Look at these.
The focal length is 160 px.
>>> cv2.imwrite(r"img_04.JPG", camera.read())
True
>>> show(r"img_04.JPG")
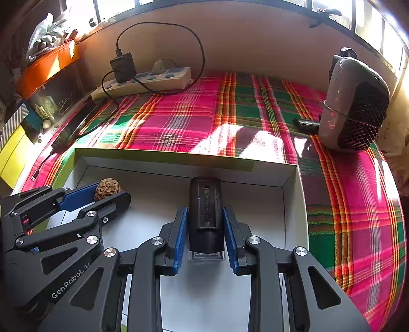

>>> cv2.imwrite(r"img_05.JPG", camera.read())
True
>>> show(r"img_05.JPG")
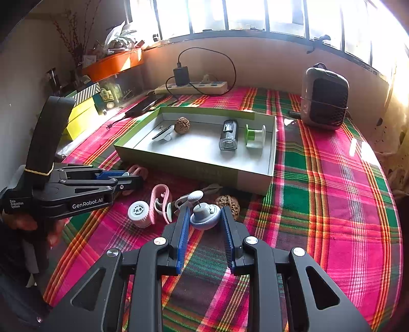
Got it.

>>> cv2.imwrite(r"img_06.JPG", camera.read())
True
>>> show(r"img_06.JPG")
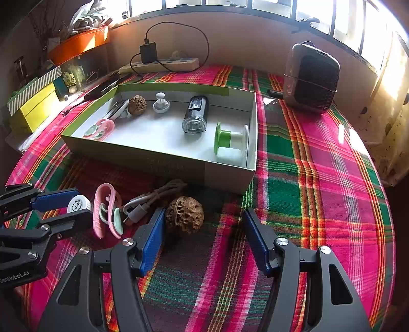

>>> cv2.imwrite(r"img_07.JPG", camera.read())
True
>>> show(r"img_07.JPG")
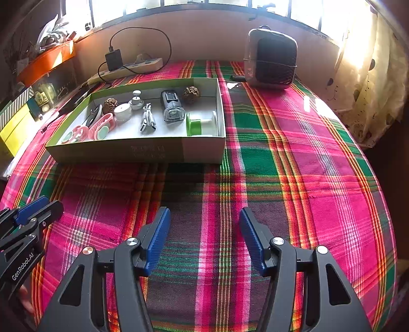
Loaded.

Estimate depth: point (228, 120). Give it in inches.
8.0 inches
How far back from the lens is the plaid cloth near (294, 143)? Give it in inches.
7.0 inches
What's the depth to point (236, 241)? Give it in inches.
4.4 inches
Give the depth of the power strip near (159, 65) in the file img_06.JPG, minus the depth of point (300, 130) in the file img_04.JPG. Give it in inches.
6.7 inches
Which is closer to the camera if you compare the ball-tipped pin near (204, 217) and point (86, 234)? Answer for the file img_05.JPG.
the ball-tipped pin near (204, 217)
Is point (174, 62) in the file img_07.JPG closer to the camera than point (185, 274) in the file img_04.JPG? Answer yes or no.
no
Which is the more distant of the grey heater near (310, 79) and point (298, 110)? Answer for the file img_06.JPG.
point (298, 110)
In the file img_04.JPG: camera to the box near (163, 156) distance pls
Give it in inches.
5.1 inches
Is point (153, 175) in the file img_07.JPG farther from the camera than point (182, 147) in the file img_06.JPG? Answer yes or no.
no
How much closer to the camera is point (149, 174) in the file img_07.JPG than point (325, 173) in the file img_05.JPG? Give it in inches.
1.4 inches
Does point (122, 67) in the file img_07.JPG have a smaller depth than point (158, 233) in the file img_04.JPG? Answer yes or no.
no
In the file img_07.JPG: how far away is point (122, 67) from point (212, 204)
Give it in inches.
19.4 inches
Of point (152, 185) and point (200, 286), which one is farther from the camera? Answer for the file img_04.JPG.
point (152, 185)
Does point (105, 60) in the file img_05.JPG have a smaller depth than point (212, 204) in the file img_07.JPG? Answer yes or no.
no
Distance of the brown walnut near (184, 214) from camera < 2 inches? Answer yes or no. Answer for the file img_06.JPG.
no
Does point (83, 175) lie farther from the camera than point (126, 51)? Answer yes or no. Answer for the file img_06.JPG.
no
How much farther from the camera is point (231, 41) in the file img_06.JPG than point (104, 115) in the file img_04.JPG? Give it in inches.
4.2 inches
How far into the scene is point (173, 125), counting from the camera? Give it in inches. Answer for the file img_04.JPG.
8.0 inches
